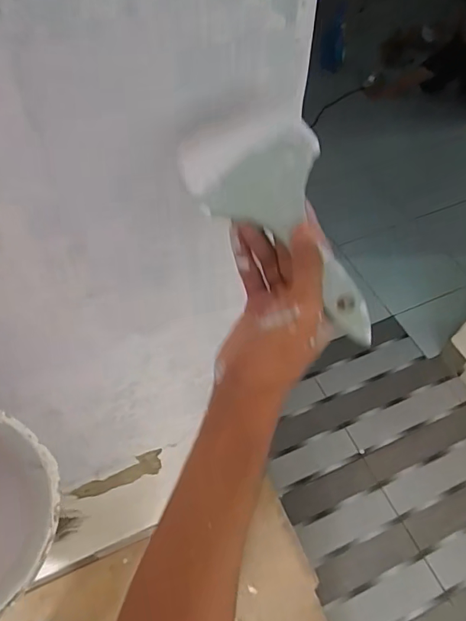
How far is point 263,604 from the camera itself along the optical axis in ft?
3.98

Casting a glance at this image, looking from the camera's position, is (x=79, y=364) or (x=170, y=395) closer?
(x=79, y=364)

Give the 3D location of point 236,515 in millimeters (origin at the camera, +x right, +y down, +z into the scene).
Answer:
(2, 128, 283)

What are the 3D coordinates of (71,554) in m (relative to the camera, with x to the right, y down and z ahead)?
(-0.412, 0.621, 1.149)

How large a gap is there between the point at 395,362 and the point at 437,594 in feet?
2.46

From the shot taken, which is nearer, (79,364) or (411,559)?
(79,364)

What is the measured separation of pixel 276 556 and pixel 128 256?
1.13 m

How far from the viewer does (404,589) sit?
126.6 centimetres

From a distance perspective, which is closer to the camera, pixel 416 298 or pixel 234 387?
pixel 234 387

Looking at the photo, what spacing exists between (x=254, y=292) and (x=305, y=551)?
1212mm

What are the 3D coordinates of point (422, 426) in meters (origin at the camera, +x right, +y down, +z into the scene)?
(0.653, 0.400, 1.554)

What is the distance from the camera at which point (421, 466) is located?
147.6cm

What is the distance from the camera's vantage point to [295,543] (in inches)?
50.20

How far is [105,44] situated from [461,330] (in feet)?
5.24

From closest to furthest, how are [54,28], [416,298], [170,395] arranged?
[54,28]
[170,395]
[416,298]

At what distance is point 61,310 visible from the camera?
476 millimetres

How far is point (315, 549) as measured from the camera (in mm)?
1328

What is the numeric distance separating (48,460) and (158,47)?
1.152 ft

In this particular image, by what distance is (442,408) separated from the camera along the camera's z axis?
158.5 cm

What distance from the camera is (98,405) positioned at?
64.5cm

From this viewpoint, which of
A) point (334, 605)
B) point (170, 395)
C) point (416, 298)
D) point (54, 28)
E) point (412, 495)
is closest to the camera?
point (54, 28)

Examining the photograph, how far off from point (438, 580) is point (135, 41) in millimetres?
1495

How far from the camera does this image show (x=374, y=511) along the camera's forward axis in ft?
4.56
